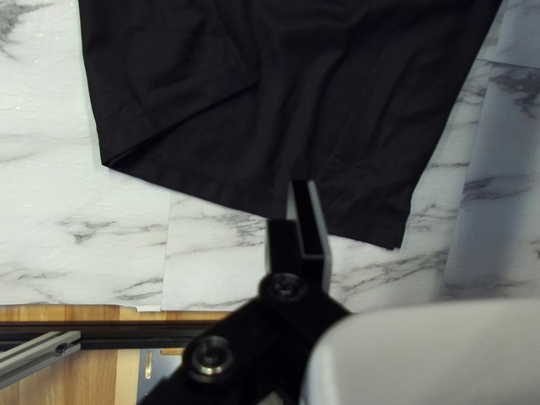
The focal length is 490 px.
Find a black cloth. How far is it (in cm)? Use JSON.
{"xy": [279, 48], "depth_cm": 44.0}
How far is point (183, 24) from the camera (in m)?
0.416
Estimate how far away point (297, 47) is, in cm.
44.3
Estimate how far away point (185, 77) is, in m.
0.426
